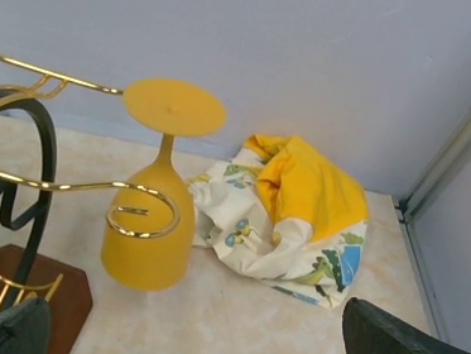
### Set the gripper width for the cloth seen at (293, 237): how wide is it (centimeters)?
Approximately 22.9 cm.

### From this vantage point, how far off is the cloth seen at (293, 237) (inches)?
Somewhere near 22.2 in.

